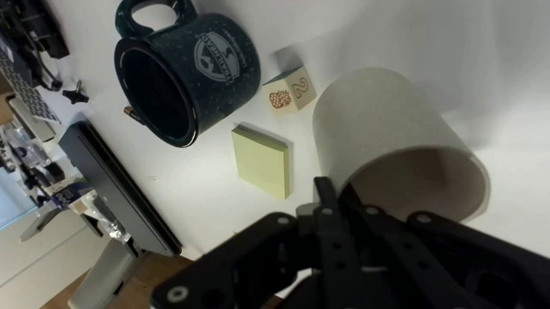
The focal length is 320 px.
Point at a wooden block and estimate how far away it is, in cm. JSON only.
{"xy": [290, 92], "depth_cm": 25.8}
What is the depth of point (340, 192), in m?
0.148
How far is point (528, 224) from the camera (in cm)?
23.5
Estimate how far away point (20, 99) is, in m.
1.027
